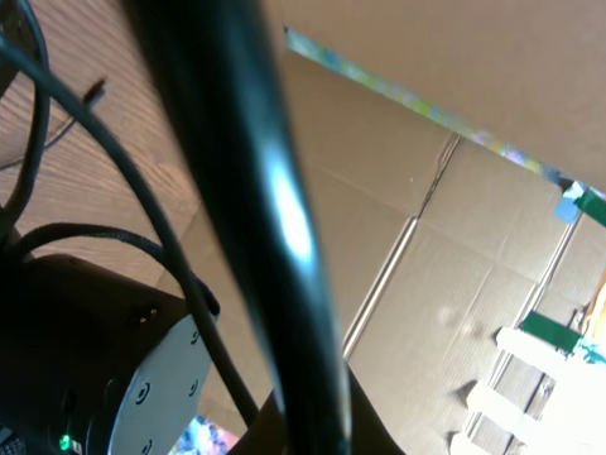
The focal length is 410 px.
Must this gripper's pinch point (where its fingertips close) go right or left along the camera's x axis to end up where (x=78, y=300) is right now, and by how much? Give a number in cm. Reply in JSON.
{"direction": "left", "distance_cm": 7.7}

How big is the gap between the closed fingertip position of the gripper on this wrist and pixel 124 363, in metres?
0.065

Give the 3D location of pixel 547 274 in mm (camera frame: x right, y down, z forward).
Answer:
(515, 100, 835)

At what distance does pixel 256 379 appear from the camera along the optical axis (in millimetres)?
879

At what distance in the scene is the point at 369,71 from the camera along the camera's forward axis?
87.4 centimetres

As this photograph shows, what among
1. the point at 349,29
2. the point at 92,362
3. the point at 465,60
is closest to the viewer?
the point at 92,362

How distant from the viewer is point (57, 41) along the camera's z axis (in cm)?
39.9

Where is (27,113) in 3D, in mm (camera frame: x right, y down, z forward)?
(-267, -111, 408)

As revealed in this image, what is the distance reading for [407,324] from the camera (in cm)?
85.9

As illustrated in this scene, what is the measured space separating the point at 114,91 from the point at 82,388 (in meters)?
0.464

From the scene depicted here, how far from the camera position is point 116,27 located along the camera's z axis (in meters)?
0.456

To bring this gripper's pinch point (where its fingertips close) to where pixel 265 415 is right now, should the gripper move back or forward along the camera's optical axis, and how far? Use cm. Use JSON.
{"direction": "back", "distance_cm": 3.0}

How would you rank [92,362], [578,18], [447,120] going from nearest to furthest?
[92,362]
[578,18]
[447,120]

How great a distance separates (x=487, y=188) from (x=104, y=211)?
0.735m

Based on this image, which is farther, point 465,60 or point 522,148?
point 522,148

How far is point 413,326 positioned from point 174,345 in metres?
0.789

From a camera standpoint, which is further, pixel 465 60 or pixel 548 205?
pixel 548 205

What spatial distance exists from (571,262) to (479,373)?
30.4 centimetres

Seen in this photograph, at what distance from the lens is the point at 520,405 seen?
82.0cm

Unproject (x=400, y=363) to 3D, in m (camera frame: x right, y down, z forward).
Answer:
(0.206, 0.286, 0.853)

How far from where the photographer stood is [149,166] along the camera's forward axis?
658 mm

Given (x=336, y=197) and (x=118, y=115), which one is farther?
(x=336, y=197)

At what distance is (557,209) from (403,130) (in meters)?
0.368

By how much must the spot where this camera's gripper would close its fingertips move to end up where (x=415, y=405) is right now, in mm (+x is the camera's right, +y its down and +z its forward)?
(233, 337, 747)

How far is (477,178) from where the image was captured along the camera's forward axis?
86.7cm

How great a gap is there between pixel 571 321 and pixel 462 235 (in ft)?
0.932

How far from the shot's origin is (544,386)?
81.8 cm
